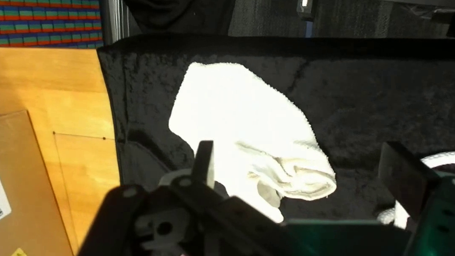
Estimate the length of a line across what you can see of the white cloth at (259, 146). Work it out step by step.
True size ≈ 23.5 cm
Opposite edges: (188, 67), (306, 199)
Apparent size = √((306 − 188)² + (199 − 67)²) = 177 px
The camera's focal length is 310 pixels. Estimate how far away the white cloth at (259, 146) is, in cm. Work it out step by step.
Distance = focal length × true size / apparent size = 310 × 23.5 / 177 = 41.2 cm
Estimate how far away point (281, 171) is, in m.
0.39
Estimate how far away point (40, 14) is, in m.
1.04
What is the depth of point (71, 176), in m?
0.55
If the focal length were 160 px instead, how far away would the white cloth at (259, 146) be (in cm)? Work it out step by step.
Distance = focal length × true size / apparent size = 160 × 23.5 / 177 = 21.2 cm
